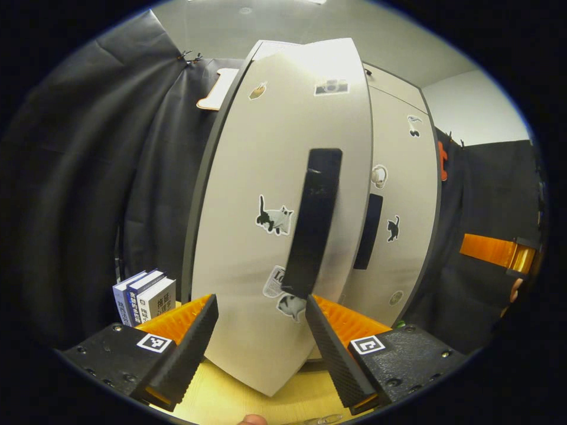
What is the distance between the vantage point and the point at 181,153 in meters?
0.604

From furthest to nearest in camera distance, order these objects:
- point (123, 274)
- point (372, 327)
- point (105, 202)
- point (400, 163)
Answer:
point (123, 274)
point (105, 202)
point (400, 163)
point (372, 327)

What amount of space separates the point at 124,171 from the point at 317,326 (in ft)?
2.296

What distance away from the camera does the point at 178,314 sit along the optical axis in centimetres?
9.2

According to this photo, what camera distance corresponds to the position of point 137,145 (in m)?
0.485

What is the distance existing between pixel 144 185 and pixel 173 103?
427mm

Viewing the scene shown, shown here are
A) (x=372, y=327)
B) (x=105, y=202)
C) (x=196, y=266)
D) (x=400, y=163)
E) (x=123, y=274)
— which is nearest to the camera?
(x=372, y=327)

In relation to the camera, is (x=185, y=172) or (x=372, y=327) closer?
(x=372, y=327)

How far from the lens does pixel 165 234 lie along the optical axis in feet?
1.951

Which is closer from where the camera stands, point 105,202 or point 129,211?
point 105,202

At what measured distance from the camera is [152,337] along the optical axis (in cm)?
5.4

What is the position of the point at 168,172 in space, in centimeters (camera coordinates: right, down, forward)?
(-41.9, -17.3, 59.0)

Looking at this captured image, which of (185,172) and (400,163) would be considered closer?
(400,163)

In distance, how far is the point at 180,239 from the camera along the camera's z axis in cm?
61.5

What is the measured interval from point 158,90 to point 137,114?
0.181m

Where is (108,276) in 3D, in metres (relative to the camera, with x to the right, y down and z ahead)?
(-0.597, 0.255, 0.406)

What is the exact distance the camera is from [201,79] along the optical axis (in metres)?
0.595

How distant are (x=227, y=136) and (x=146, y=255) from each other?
602 mm

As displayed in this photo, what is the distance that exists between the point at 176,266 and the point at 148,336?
0.672 meters

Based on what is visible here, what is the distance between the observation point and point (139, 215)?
21.15 inches

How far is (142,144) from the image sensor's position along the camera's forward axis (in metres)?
0.513

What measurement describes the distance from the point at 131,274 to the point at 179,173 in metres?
0.495

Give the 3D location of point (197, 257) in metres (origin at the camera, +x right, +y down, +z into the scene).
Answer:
(-0.143, 0.087, 0.285)
